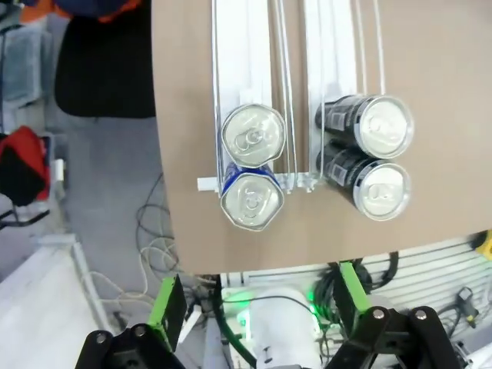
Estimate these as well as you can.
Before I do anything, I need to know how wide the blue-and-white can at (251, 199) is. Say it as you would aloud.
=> five centimetres
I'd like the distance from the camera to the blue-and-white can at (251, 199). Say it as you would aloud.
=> twenty-three centimetres
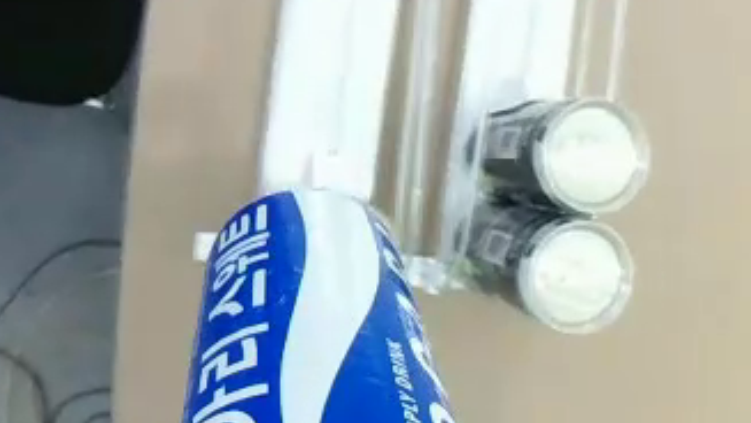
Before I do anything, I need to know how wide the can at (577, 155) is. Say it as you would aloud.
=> five centimetres
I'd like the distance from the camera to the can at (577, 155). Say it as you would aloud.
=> thirty-seven centimetres
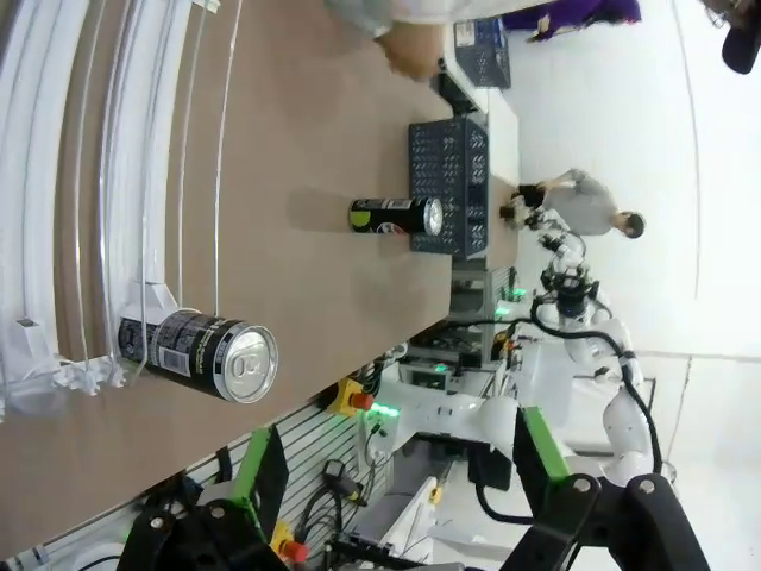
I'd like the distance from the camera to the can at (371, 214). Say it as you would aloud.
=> sixty-six centimetres
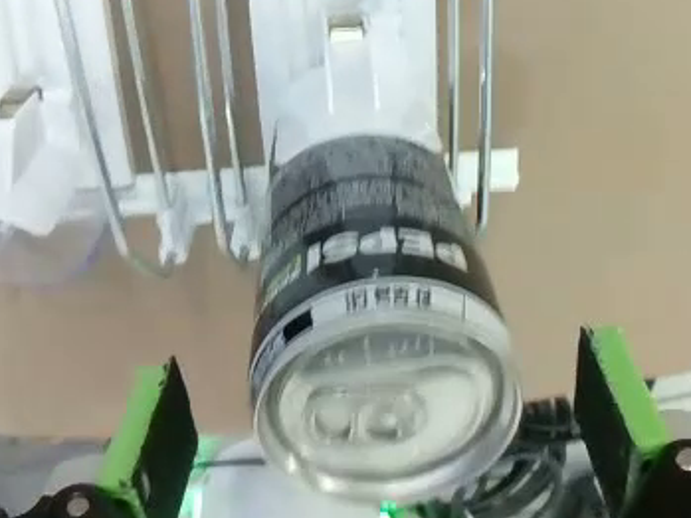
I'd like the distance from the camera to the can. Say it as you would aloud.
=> thirteen centimetres
